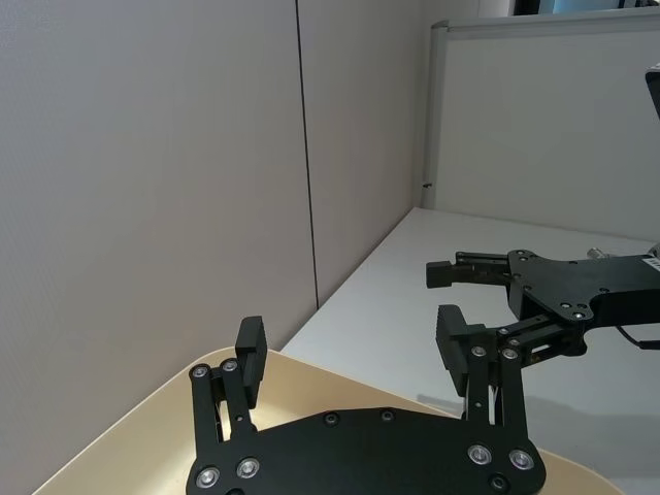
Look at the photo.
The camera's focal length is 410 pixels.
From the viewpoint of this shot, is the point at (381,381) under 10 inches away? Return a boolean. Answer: false
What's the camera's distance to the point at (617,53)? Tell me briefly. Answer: I'd estimate 27.6 inches.
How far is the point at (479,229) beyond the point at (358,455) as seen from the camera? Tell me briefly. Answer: Just about 28.9 inches.
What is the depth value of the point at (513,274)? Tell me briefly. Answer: It's about 10.6 inches away.
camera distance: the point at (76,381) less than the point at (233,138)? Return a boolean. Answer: true
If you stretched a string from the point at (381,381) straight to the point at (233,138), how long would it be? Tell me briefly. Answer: About 11.8 inches apart.
